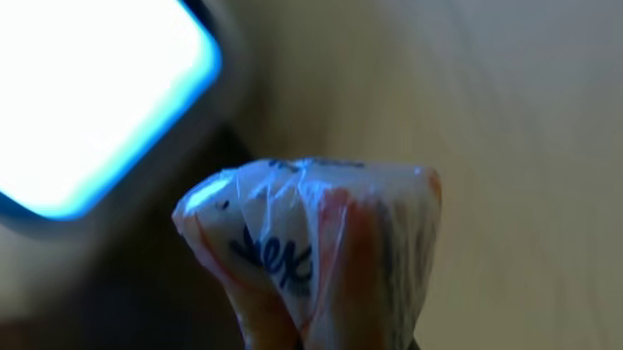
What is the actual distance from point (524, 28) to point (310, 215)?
0.426 feet

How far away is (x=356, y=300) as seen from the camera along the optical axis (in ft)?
0.23

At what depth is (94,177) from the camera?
14.3cm

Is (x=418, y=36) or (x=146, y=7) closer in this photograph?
(x=146, y=7)

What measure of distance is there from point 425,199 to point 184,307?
6.46 inches

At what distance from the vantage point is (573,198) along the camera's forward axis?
7.85 inches

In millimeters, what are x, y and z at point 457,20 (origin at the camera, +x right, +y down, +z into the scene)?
(54, -57, 166)

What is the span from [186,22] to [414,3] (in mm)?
82

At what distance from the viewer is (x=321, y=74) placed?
0.663ft

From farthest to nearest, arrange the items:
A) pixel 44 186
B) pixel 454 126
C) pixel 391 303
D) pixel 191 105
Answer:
pixel 454 126 > pixel 191 105 > pixel 44 186 > pixel 391 303

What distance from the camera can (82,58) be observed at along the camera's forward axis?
0.13 metres

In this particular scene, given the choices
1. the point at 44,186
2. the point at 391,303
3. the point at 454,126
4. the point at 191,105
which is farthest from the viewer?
the point at 454,126

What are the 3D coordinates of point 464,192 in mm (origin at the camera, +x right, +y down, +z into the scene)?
(76, 9, 219)

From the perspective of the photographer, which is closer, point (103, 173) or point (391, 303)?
point (391, 303)

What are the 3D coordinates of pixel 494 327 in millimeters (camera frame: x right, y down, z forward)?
(107, 89, 251)

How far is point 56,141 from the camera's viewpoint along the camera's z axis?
134mm

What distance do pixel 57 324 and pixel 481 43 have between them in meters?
0.20

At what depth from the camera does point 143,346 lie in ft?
0.67

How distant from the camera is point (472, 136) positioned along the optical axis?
197mm

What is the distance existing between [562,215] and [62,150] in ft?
0.68

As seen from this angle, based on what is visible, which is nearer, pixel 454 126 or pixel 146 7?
pixel 146 7

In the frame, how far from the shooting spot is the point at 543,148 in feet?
0.62

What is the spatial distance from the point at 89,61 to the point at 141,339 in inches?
4.99
